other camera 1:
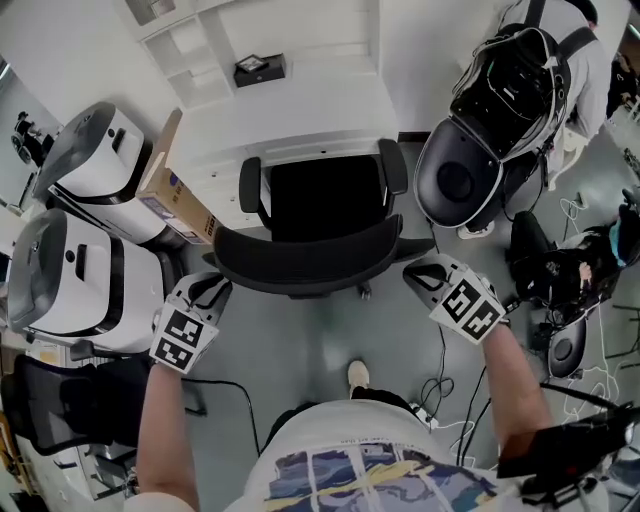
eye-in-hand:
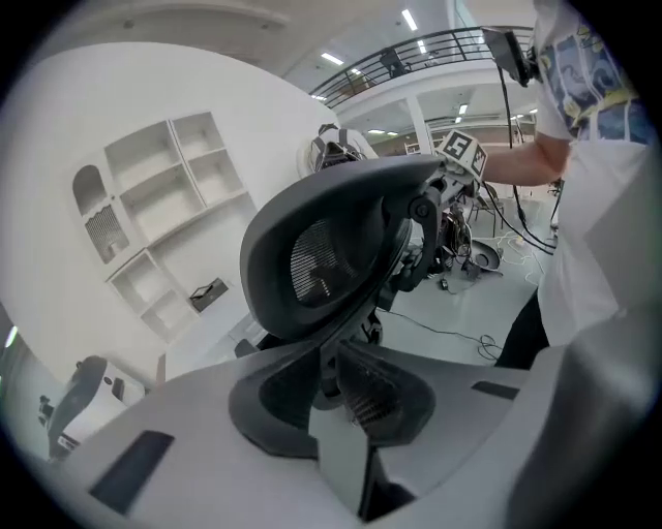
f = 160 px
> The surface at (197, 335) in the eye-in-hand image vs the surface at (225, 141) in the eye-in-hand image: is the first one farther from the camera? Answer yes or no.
No
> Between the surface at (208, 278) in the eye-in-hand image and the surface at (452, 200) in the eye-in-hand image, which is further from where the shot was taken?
The surface at (208, 278) in the eye-in-hand image
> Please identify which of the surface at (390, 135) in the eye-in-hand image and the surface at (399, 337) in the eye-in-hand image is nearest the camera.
The surface at (399, 337) in the eye-in-hand image
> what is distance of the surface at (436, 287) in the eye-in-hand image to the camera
134.7cm
